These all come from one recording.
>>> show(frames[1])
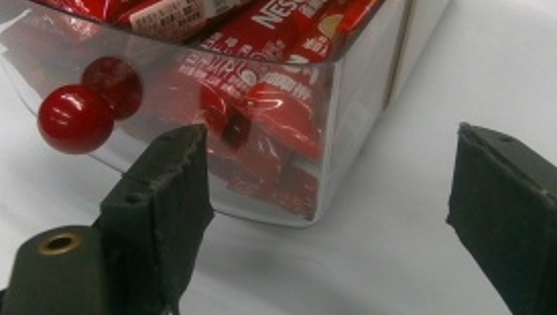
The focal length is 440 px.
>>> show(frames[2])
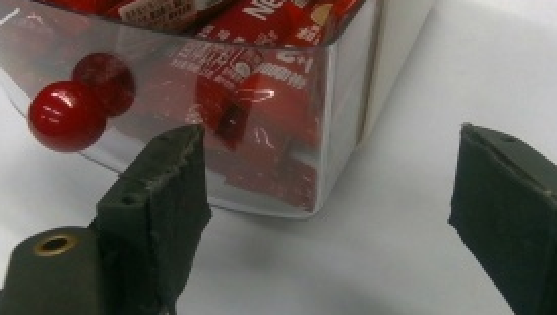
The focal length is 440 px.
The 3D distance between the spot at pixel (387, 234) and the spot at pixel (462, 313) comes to 0.03 m.
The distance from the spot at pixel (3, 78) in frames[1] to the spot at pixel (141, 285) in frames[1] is 0.18 m.
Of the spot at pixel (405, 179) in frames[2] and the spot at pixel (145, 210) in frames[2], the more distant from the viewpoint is the spot at pixel (405, 179) in frames[2].
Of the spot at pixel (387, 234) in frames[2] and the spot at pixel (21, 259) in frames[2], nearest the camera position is the spot at pixel (21, 259) in frames[2].
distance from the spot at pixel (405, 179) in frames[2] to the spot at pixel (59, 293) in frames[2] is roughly 0.13 m
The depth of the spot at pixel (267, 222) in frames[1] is 0.15 m.
